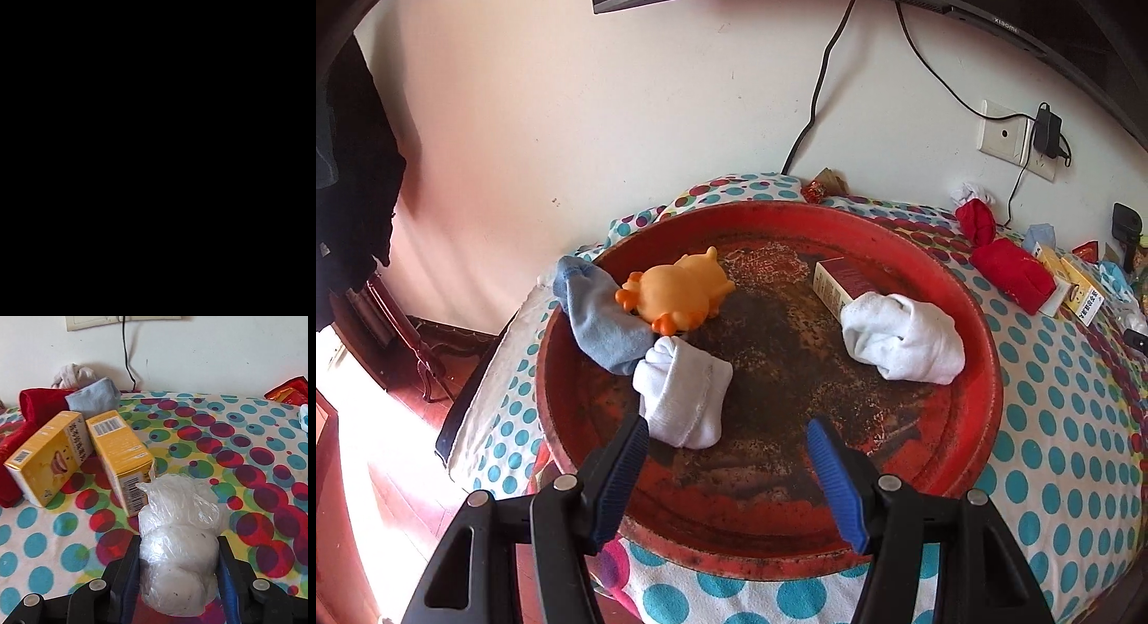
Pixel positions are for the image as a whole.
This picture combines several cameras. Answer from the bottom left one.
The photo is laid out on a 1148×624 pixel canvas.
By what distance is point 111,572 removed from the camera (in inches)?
3.43

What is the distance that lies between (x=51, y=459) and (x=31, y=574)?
10.2 centimetres

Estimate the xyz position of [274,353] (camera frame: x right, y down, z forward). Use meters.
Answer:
(0.168, -0.174, 0.260)

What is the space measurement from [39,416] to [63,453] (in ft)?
0.333

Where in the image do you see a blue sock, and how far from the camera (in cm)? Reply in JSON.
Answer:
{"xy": [95, 397], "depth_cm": 22.2}

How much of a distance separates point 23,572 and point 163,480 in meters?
0.142

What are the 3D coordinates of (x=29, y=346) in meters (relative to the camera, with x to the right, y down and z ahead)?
(-0.218, -0.212, 0.300)

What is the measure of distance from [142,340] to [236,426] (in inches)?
7.11

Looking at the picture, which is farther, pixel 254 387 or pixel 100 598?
pixel 254 387

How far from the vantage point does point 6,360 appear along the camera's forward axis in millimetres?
318

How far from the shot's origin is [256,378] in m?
0.295

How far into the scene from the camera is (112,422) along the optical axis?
0.627 feet

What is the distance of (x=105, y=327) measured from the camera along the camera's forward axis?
0.276 m

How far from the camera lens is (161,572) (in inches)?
3.31

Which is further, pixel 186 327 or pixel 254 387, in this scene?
pixel 254 387

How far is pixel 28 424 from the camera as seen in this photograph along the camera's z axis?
235mm

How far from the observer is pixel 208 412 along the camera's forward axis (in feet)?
0.942

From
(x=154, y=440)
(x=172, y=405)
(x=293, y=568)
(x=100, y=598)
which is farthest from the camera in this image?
(x=172, y=405)
